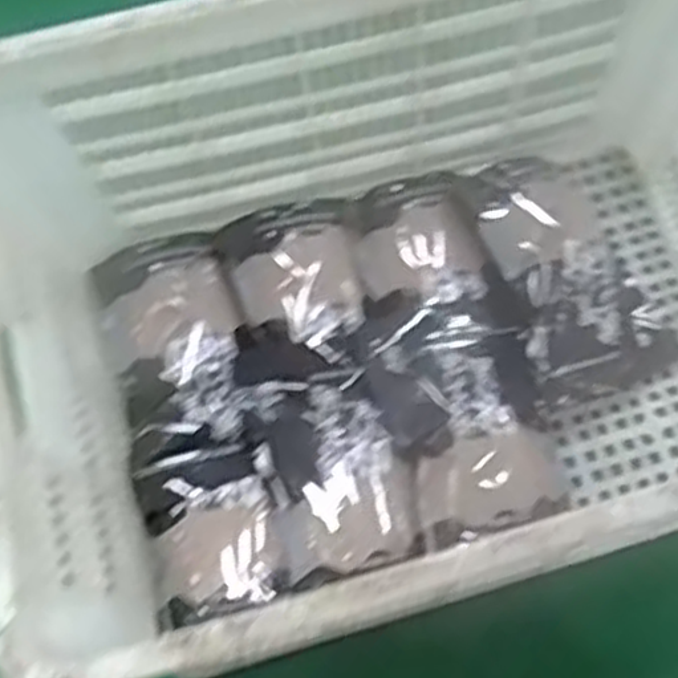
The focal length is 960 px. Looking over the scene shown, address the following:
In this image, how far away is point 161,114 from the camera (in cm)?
76.8

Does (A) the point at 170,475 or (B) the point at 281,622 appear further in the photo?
(A) the point at 170,475

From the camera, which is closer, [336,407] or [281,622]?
[281,622]

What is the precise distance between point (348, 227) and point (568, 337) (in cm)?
24.6

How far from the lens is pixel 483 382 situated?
0.869 metres

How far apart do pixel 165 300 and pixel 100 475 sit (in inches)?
8.21

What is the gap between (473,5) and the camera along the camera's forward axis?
72.9 cm

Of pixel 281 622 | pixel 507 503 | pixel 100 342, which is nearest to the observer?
pixel 281 622

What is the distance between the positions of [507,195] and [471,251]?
0.076m

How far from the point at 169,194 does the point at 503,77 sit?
1.024ft

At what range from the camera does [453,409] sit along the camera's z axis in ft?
2.805

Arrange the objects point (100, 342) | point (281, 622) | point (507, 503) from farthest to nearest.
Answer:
point (100, 342) > point (507, 503) > point (281, 622)

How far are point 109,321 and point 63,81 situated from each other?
29.4 centimetres

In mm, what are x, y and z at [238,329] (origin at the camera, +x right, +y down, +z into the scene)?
(-95, -9, 931)

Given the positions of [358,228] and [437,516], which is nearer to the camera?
[437,516]

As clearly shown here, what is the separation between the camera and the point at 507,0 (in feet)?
2.405

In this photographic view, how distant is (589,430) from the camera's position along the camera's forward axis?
906 mm

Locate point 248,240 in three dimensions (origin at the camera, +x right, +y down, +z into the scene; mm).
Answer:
(-84, -93, 922)

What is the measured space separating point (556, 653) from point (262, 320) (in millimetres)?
405

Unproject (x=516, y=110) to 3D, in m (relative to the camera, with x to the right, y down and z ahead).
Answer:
(0.167, -0.214, 0.891)

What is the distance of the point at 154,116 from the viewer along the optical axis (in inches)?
30.35

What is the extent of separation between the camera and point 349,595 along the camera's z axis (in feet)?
1.788

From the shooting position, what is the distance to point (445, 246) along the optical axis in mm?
979
